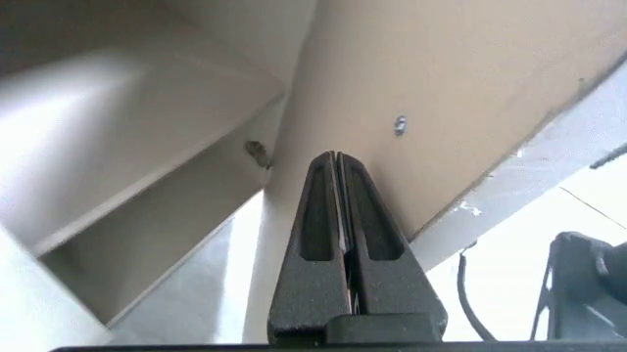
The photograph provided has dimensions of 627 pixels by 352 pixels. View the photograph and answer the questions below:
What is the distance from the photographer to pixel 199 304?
694mm

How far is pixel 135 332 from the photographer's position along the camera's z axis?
0.61 meters

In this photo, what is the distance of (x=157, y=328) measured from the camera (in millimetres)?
637

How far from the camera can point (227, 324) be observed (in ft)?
2.28

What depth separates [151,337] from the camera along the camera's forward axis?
61.9cm

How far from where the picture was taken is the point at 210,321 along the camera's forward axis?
685mm

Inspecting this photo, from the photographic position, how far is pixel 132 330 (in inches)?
24.09

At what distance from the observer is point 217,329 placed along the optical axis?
0.68 m
